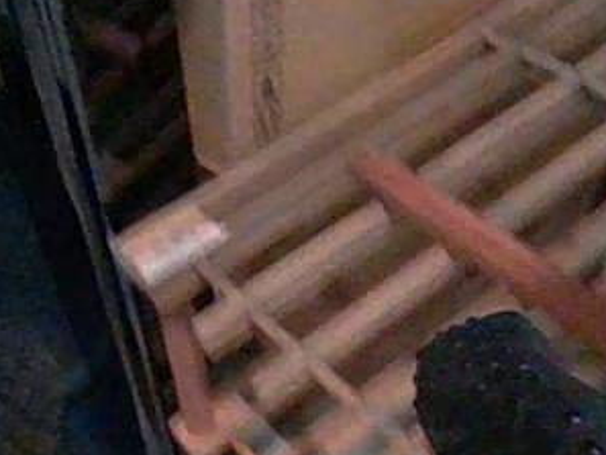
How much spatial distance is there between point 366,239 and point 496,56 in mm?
170

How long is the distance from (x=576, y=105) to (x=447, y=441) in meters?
0.440

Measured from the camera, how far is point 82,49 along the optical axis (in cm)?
37.9

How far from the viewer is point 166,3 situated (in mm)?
406

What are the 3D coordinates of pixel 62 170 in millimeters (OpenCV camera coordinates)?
(-128, -30, 428)

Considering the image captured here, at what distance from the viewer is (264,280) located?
0.408 m

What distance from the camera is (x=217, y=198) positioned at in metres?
0.443

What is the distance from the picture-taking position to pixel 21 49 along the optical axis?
0.373m

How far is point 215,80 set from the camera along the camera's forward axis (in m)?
0.471

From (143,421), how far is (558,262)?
1.035ft

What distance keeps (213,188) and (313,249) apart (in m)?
0.066

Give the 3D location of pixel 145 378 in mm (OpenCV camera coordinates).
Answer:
(-106, 102, 544)

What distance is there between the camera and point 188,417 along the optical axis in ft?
1.728

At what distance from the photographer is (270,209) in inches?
17.54

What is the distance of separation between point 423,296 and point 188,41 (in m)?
0.181

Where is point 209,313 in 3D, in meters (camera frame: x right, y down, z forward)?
(-0.046, 0.042, 0.396)

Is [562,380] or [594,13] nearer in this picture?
[562,380]

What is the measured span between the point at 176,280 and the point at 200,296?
0.114 ft

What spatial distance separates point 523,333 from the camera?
0.096 m

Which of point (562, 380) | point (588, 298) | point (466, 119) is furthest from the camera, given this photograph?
point (466, 119)

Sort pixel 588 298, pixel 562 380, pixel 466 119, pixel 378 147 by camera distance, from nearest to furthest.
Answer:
pixel 562 380 < pixel 588 298 < pixel 378 147 < pixel 466 119

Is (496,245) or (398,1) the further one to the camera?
(398,1)

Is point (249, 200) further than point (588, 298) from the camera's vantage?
Yes
